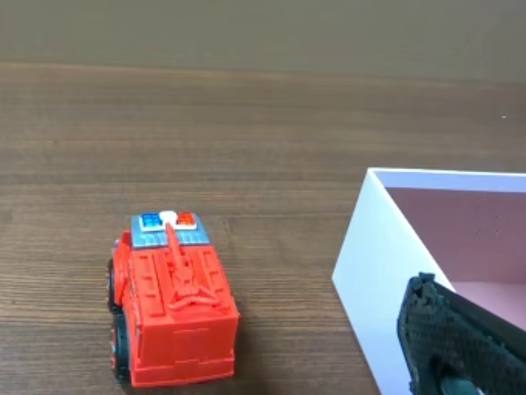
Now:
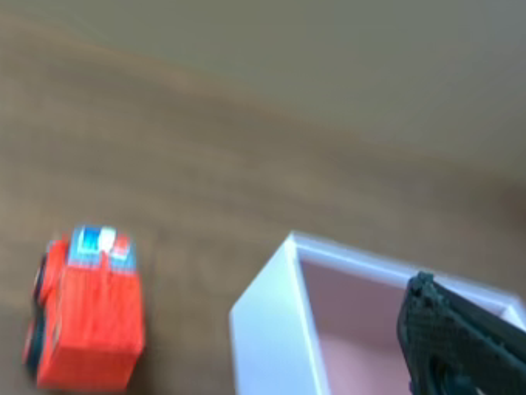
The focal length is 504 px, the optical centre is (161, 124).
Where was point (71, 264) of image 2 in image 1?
[137, 245]
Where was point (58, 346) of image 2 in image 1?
[141, 333]
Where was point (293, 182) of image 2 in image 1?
[358, 139]
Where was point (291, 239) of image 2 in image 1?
[371, 174]
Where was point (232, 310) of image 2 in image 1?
[333, 275]
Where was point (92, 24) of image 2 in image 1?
[108, 49]
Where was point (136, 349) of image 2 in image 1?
[232, 315]
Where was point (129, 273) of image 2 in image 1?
[202, 241]
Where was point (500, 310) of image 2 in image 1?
out of view
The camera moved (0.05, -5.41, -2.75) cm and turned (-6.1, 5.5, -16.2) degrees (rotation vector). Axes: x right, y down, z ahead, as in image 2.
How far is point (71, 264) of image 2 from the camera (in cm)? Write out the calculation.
In image 1: (137, 245)
Lens distortion: small
Without the rotation = (137, 245) rotated by (6.1, -5.5, 16.2) degrees = (64, 173)
Disparity in y = 173 - 264 = -91 px
Pixels from centre = 173 - 124 = 49 px
Depth = (focal length × move down - pixels from centre × move ahead) / disparity = (504 × (-5.41) - 49 × (-2.75)) / (-91) = (-2726.64 - (-134.75)) / (-91) = -2591.89 / (-91) = 28.5 cm
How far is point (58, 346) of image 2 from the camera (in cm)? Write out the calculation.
In image 1: (141, 333)
Lens distortion: small
Without the rotation = (141, 333) rotated by (6.1, -5.5, 16.2) degrees = (45, 255)
Disparity in y = 255 - 346 = -91 px
Pixels from centre = 255 - 124 = 131 px
Depth = (focal length × move down - pixels from centre × move ahead) / disparity = (504 × (-5.41) - 131 × (-2.75)) / (-91) = (-2726.64 - (-360.25)) / (-91) = -2366.39 / (-91) = 26.0 cm
